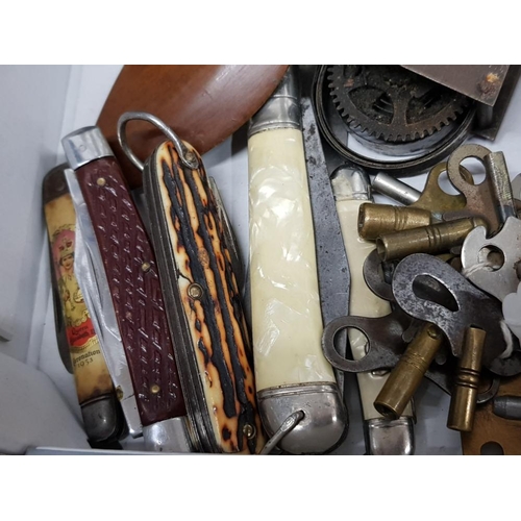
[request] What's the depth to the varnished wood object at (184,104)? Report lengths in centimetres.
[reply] Around 30.1 cm.
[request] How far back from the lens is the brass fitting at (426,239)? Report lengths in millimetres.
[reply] Depth: 256 mm.
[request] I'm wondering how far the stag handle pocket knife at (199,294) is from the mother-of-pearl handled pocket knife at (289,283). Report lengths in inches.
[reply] Roughly 1.1 in in a straight line.
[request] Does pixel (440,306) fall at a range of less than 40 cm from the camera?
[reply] Yes.
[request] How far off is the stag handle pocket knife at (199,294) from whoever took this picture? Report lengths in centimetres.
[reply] Close to 26.1 cm.
